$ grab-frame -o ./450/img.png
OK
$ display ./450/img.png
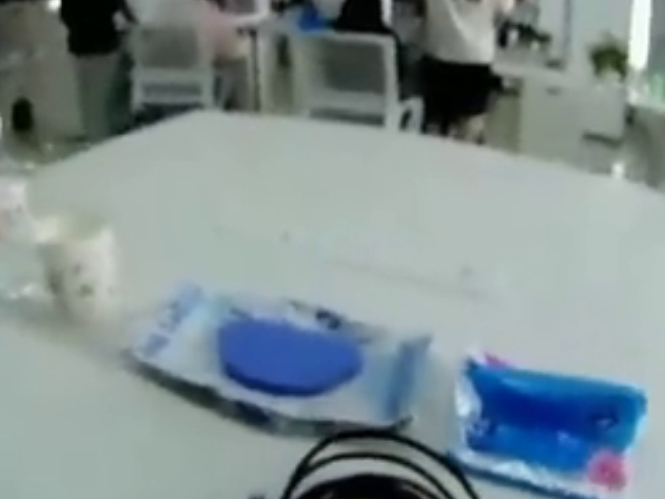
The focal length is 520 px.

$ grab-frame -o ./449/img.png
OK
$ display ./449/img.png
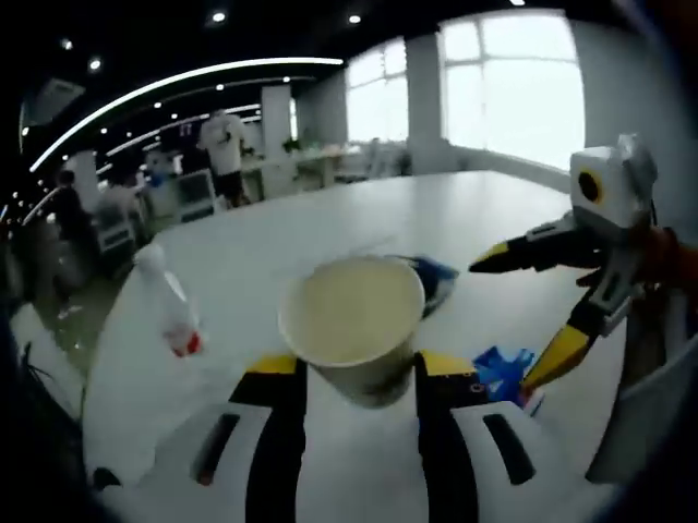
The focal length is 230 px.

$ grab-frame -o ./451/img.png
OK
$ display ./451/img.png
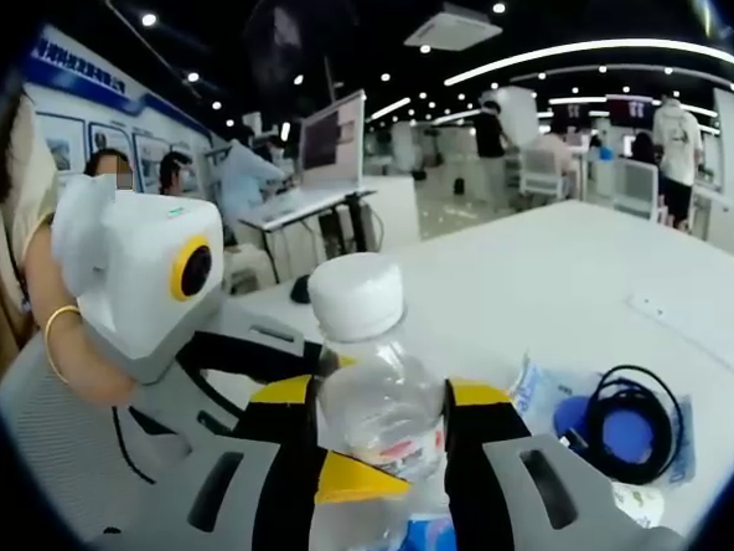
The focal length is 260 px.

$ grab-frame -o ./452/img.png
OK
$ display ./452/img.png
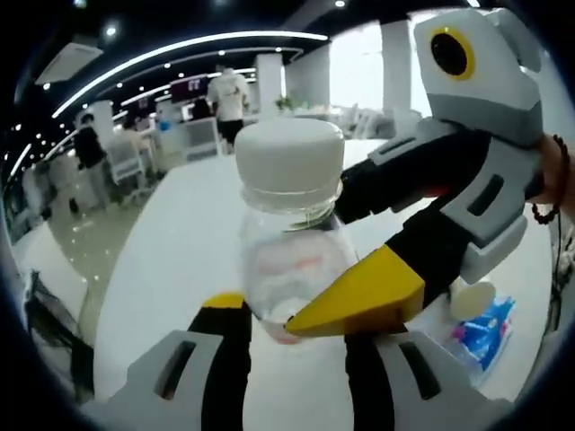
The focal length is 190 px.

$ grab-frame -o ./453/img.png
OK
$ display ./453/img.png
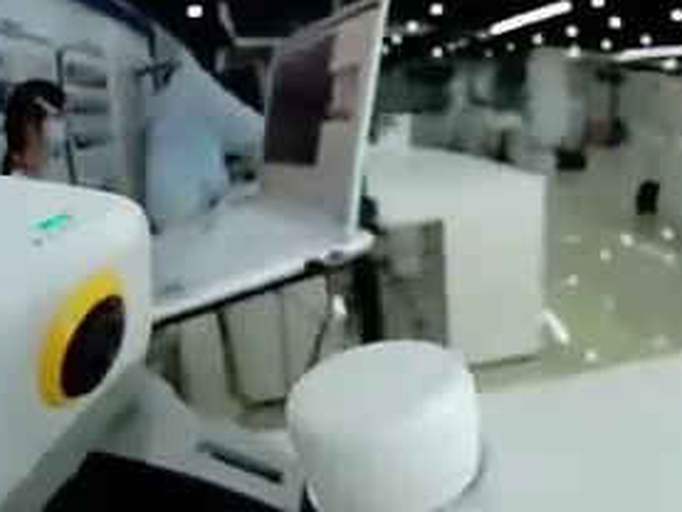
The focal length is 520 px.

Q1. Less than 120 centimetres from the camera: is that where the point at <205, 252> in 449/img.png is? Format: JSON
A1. {"estimate": true}

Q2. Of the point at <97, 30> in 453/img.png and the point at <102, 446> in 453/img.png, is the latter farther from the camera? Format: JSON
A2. {"estimate": false}

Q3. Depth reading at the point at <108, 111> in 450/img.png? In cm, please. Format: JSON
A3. {"estimate_cm": 325.2}

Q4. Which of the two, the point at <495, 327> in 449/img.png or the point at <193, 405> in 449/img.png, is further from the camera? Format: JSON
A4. {"estimate": "point at <495, 327> in 449/img.png"}

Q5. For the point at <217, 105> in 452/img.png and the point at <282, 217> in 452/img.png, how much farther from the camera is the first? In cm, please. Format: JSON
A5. {"estimate_cm": 193.2}

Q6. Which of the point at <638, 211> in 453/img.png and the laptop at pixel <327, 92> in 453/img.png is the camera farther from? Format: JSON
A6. {"estimate": "point at <638, 211> in 453/img.png"}

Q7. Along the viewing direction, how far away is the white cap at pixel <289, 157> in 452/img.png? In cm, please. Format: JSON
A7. {"estimate_cm": 5.2}

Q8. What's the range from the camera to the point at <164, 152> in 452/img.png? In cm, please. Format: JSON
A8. {"estimate_cm": 258.1}

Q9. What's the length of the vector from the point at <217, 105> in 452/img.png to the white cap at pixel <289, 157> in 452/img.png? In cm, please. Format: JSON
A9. {"estimate_cm": 254.1}

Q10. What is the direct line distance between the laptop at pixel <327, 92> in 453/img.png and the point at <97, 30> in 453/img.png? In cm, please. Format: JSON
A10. {"estimate_cm": 376.2}

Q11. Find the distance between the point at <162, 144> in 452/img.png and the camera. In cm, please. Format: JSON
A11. {"estimate_cm": 250.4}

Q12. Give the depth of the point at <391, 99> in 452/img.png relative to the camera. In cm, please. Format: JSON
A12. {"estimate_cm": 237.8}

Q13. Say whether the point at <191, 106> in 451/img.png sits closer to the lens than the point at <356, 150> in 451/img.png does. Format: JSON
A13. {"estimate": false}

